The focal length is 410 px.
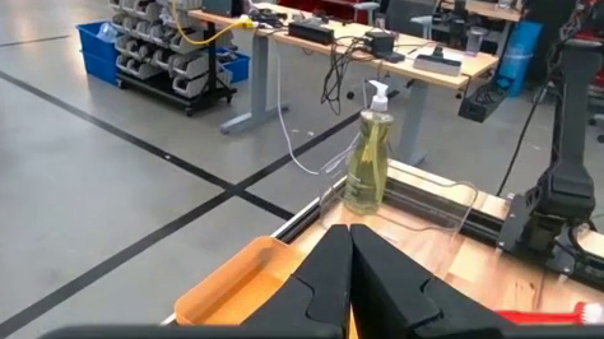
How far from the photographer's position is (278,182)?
8.015 feet

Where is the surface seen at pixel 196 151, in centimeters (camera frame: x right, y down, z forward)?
(-67.7, -11.9, 268.9)

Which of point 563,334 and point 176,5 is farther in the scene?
point 176,5

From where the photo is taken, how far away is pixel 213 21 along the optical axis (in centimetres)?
257.2

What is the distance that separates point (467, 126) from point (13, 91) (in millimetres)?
3620

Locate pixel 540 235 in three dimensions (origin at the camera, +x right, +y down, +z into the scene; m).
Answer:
(0.408, 0.112, 0.686)

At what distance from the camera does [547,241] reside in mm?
684

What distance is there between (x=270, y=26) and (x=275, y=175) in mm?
878

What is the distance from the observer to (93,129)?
2832mm

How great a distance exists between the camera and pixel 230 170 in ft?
8.267

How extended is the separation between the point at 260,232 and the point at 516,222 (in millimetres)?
1433

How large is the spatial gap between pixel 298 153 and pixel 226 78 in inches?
40.47

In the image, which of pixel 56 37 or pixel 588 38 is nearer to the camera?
pixel 588 38

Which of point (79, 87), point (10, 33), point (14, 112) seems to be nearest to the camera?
point (14, 112)

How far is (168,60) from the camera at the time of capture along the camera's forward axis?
9.931 ft

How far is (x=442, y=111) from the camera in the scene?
11.817ft

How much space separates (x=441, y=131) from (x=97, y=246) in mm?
2520

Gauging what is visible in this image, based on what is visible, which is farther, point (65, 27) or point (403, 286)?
point (65, 27)

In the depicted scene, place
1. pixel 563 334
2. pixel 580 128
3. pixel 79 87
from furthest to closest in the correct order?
pixel 79 87, pixel 580 128, pixel 563 334

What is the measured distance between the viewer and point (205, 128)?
9.809 ft

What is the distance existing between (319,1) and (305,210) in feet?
15.628

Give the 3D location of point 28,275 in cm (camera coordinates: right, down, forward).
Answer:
(-111.6, 43.5, 169.7)

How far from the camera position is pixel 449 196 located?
850 mm
